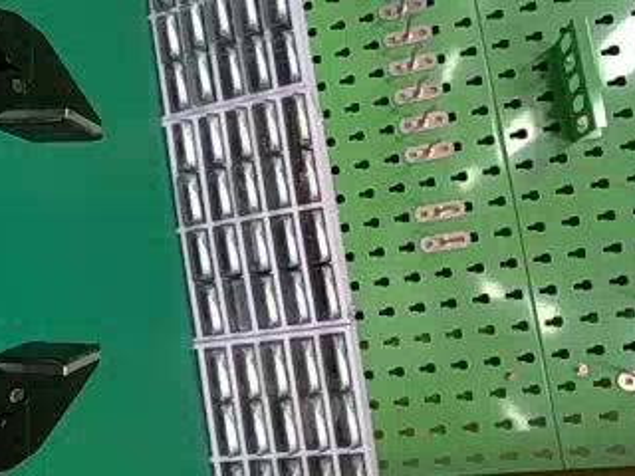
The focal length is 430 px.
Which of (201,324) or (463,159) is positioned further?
(463,159)

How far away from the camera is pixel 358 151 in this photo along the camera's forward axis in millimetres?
735

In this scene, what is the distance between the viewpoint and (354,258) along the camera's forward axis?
73.6 cm

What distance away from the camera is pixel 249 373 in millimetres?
588

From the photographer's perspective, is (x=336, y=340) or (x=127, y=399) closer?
(x=127, y=399)

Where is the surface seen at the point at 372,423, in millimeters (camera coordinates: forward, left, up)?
(715, -90, -309)

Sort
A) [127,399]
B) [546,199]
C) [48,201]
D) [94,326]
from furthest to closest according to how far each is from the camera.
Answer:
[546,199], [127,399], [94,326], [48,201]

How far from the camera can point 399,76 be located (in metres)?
0.729

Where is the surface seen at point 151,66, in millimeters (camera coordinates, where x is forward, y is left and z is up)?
(619, 246, 255)

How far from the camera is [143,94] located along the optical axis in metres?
0.583

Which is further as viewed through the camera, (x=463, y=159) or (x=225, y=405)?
(x=463, y=159)

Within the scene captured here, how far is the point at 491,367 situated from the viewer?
0.696m

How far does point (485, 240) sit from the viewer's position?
704mm

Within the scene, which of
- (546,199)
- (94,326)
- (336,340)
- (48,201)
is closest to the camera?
(48,201)

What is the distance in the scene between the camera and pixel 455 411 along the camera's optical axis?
70.1 cm

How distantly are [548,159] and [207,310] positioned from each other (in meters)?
0.573

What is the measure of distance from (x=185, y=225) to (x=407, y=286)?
1.212 feet

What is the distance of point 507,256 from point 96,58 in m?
0.644

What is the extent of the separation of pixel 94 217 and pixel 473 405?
62.2cm

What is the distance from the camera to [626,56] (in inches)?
26.95

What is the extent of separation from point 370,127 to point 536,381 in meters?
0.484

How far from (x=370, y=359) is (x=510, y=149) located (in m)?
0.409

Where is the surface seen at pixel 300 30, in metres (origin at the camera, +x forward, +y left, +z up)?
(0.634, 0.026, 0.307)
